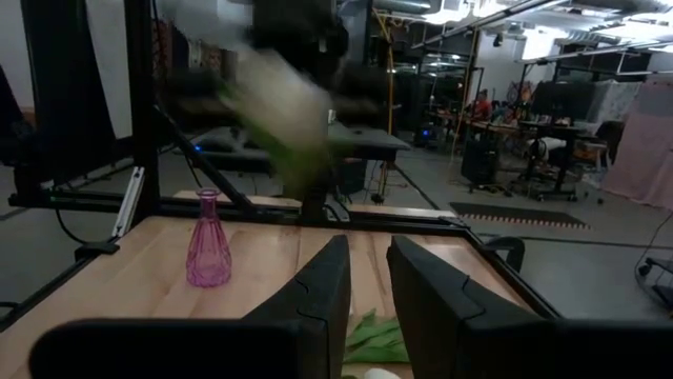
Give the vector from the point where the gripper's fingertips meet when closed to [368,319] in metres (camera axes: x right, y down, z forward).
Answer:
(0.030, 0.162, 0.369)

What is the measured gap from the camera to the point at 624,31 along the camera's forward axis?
4.778 meters

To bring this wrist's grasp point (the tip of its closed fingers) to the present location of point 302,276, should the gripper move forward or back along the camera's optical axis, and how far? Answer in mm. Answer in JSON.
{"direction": "back", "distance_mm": 34}

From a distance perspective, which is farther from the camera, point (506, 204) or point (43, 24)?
point (506, 204)

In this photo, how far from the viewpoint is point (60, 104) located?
2.721m

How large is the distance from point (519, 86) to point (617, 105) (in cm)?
127.7

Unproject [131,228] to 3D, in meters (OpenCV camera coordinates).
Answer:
(-0.409, 0.075, 0.666)

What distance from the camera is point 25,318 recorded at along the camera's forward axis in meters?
0.413

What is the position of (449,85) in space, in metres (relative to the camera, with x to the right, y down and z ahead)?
(1.752, -1.669, 5.412)

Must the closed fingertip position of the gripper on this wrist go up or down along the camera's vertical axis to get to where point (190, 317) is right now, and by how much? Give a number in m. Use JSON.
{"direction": "down", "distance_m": 0.149}

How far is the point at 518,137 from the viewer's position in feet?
15.573

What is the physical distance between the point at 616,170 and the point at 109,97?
6.068 meters

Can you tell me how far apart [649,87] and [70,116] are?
6423 millimetres

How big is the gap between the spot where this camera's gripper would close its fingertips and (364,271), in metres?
0.513

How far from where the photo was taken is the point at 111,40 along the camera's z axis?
3011 millimetres

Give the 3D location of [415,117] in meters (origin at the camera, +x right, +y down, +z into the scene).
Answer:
(1.245, -1.194, 5.555)

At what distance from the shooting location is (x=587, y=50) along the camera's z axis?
16.310 ft

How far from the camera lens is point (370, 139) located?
1198 millimetres

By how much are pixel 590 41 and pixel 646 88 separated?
1.111 meters

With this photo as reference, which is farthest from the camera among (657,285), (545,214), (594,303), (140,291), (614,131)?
(614,131)

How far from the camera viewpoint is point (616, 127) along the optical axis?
4.363 metres

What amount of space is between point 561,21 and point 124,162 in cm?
607.1

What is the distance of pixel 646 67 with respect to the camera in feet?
15.601

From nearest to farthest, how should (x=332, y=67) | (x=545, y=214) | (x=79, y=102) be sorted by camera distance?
1. (x=332, y=67)
2. (x=79, y=102)
3. (x=545, y=214)

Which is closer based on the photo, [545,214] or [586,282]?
[586,282]

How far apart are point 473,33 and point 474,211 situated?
3220 mm

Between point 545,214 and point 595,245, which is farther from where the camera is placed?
point 545,214
